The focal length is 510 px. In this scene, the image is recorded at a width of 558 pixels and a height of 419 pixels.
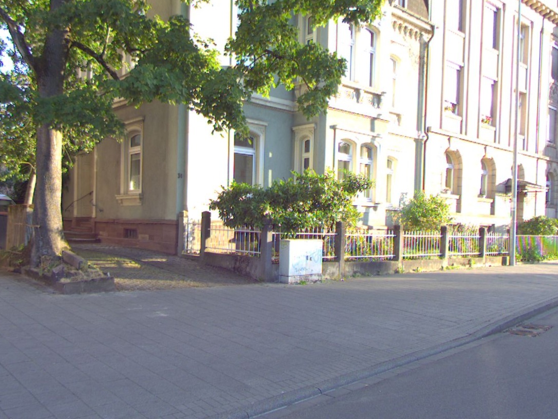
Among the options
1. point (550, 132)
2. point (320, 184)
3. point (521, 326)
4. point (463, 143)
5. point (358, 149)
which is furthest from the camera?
point (550, 132)

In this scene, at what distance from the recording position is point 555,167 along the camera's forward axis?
33.4m

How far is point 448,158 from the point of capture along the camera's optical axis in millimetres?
25177

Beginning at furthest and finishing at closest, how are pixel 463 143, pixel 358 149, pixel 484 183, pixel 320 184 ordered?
pixel 484 183 > pixel 463 143 > pixel 358 149 > pixel 320 184

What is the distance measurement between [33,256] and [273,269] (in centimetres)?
512

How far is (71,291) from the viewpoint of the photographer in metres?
8.26

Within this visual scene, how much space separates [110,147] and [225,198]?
667 cm

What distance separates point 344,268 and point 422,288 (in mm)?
2174

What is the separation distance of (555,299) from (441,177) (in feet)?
42.8

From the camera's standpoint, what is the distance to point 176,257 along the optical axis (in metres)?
13.3

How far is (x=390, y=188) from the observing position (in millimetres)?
22123

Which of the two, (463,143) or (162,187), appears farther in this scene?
(463,143)

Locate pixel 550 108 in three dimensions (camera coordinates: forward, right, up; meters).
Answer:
(32.63, 15.76, 5.67)

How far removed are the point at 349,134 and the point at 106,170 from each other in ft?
27.4

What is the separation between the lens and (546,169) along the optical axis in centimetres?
3229

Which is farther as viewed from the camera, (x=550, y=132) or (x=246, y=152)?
(x=550, y=132)

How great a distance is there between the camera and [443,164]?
2411 centimetres

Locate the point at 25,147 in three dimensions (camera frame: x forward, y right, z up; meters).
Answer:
(11.69, -6.07, 1.44)

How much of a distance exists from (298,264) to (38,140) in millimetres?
6056

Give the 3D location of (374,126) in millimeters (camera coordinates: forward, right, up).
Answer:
(18362, 3220, 2753)

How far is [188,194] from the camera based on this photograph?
14098 mm

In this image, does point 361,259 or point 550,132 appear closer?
point 361,259

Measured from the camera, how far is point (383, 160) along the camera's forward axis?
1874 centimetres
